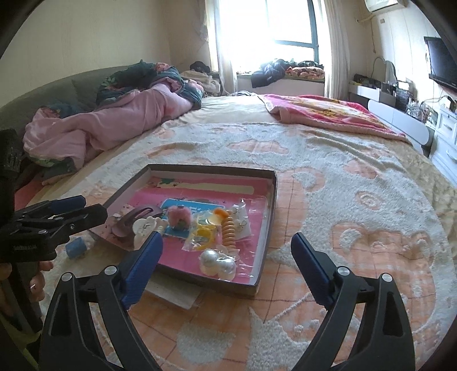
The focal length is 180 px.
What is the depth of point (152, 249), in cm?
9.4
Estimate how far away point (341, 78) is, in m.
1.826
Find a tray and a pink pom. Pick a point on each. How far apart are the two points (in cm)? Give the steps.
Tray: at (222, 186), depth ≈ 35.1 cm
Pink pom: at (180, 215), depth ≈ 25.0 cm
Difference in the image plane ≈ 7.5 cm
Depth difference = 35.1 - 25.0 = 10.1 cm
Total distance = sqrt(difference in the image plane^2 + depth difference^2) = sqrt(7.5^2 + 10.1^2) = 12.6 cm
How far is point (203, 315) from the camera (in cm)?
15.3
